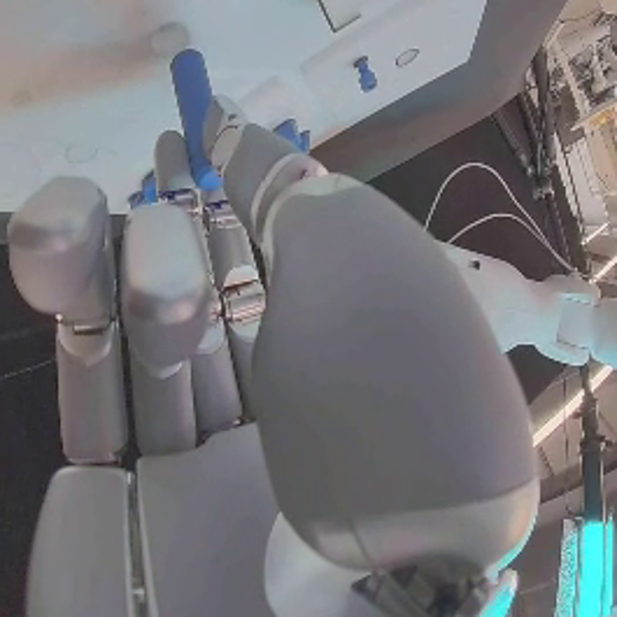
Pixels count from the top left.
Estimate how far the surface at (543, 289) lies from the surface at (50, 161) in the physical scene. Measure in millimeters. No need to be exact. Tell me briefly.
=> Best guess: 577 mm.
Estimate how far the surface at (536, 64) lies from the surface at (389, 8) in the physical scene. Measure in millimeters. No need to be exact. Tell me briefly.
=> Roughly 630 mm.
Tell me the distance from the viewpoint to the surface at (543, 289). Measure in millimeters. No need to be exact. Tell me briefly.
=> The surface at (543, 289) sits about 395 mm away.
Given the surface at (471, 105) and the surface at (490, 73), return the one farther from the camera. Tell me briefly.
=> That's the surface at (471, 105).
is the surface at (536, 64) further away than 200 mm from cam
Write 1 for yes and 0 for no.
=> 1
